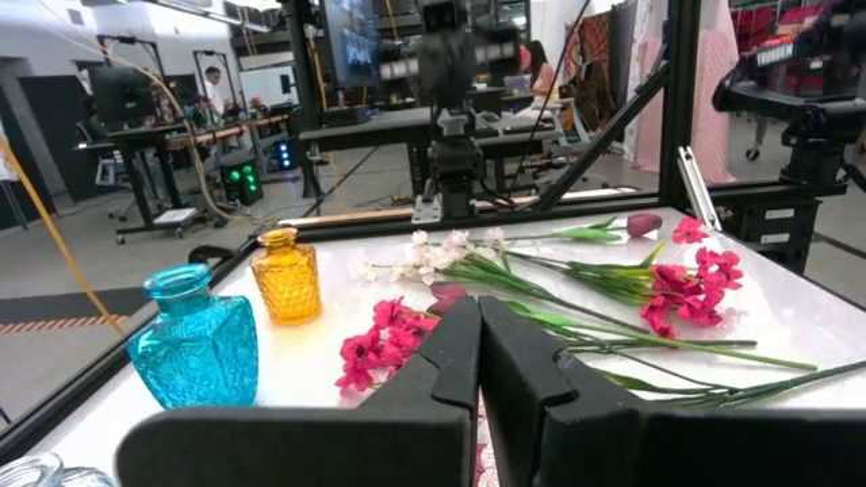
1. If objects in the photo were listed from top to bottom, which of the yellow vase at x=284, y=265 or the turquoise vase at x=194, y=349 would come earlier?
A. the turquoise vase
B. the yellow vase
B. the yellow vase
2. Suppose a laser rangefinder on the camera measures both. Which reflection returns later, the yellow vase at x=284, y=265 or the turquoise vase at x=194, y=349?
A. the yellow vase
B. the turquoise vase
A. the yellow vase
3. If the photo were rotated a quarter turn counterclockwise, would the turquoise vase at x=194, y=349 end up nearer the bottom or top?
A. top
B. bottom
B. bottom
